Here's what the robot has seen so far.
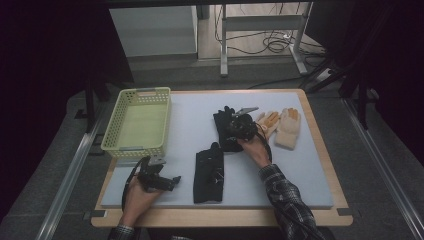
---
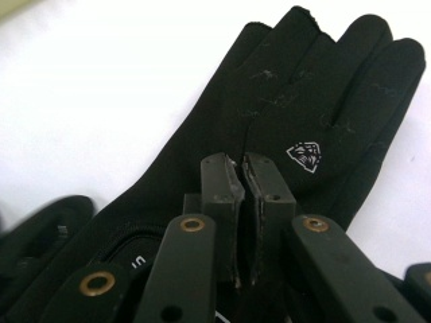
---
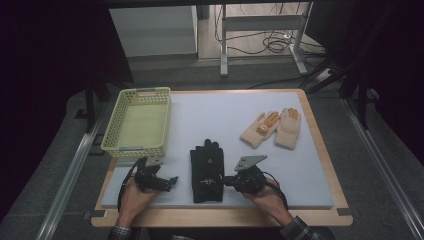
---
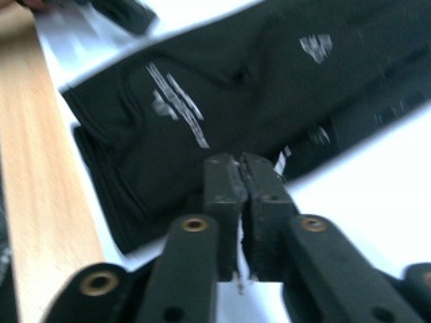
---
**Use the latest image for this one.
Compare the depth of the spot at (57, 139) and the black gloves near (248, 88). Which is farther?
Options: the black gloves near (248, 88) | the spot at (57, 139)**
the spot at (57, 139)

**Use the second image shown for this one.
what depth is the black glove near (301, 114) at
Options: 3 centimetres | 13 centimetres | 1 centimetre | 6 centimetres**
13 centimetres

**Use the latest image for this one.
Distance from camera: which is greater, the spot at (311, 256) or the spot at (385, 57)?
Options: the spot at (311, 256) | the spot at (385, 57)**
the spot at (385, 57)

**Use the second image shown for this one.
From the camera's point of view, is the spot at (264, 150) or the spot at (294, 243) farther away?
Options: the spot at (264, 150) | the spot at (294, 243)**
the spot at (264, 150)

